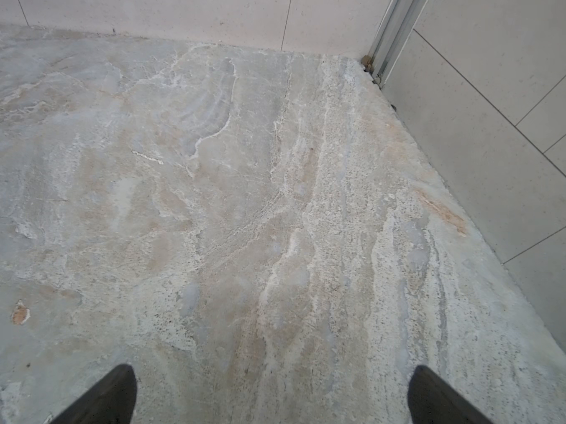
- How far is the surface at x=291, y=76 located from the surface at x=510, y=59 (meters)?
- 0.228 m
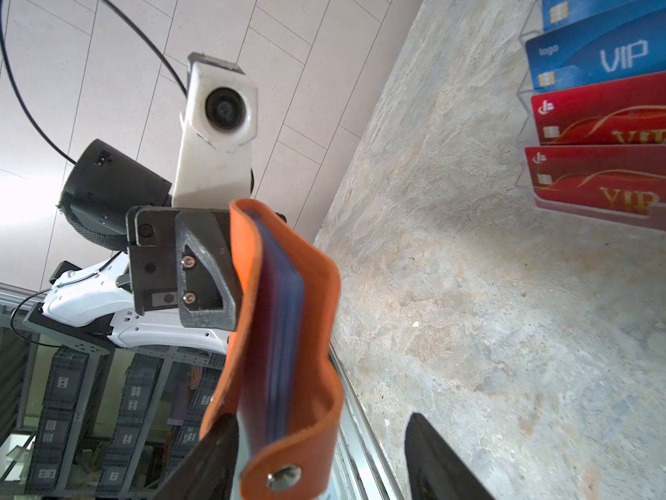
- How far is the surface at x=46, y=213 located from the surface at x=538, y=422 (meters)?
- 0.898 m
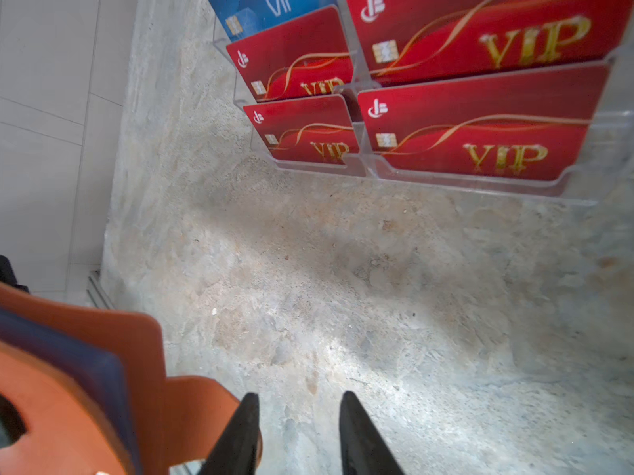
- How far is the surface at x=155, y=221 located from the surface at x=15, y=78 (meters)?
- 0.366 m
